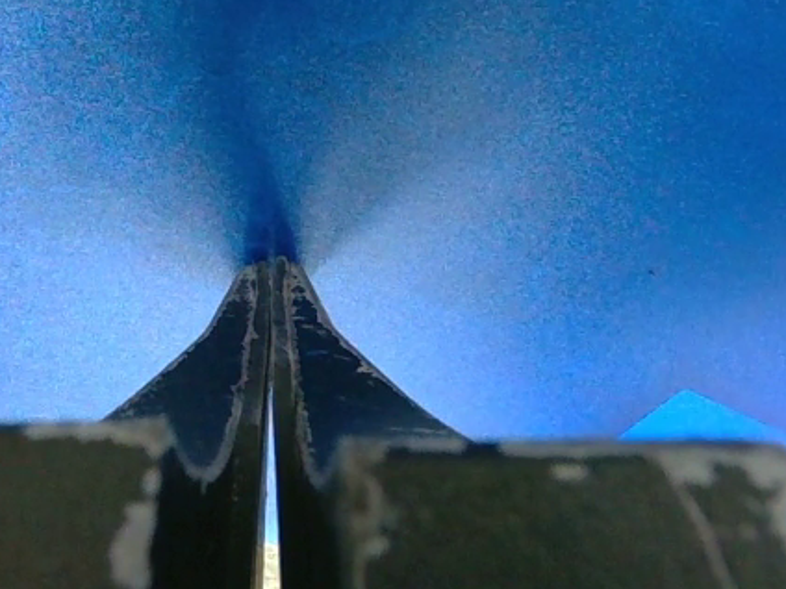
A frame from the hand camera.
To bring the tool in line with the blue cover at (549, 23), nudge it right.
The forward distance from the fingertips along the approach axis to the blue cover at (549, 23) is 1.7 cm.
